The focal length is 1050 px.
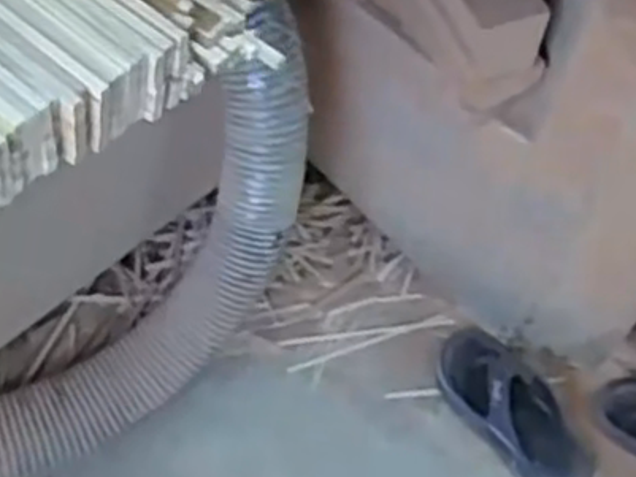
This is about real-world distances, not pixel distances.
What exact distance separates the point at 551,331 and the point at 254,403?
46.7 cm

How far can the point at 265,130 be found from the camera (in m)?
1.380

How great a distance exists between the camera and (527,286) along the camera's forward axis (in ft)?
5.317

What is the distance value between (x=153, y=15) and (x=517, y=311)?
105.9 cm

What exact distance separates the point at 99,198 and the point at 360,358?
496 millimetres

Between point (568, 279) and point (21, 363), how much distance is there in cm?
83.6

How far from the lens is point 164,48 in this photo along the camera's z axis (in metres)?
0.709

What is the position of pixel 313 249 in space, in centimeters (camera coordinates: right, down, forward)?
(-0.9, 1.8, 172.1)

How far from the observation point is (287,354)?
167.5 cm

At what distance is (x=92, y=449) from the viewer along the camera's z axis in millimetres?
1503

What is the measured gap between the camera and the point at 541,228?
5.025 feet

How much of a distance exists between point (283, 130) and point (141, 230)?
0.485 metres

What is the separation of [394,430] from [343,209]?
392 millimetres

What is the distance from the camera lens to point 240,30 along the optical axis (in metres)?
0.789

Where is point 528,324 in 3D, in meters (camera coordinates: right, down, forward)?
(0.320, 0.131, 1.671)

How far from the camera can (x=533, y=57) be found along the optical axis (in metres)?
1.349

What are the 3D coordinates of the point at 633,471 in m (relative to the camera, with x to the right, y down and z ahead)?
(0.456, 0.340, 1.614)

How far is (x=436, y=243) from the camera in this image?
168.0 centimetres
